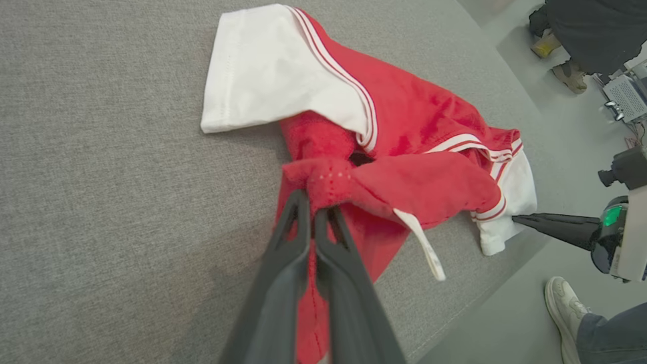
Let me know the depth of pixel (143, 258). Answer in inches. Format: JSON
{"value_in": 6.3}
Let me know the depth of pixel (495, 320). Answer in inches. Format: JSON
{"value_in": 30.8}
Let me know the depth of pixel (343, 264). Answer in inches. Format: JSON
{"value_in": 2.9}
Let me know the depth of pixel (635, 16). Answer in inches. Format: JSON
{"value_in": 54.4}
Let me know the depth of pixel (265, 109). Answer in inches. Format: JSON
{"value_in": 8.1}
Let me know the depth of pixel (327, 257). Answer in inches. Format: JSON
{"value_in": 3.0}
